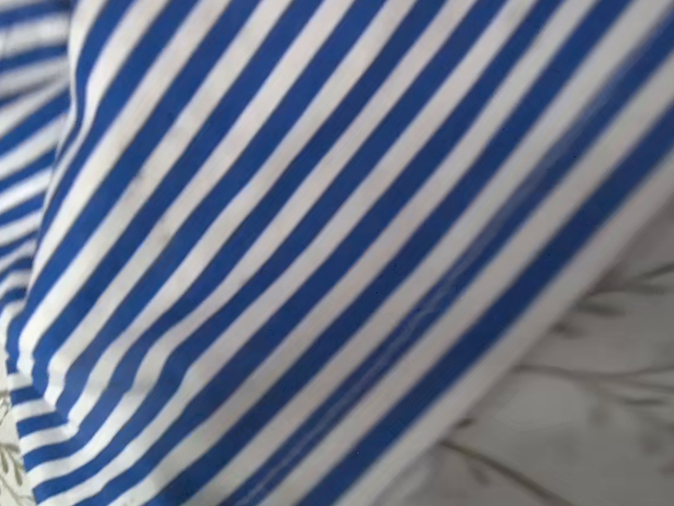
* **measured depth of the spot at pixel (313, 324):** 12.7 centimeters
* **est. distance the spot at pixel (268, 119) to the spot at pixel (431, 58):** 3.3 centimeters
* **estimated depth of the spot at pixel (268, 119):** 12.3 centimeters
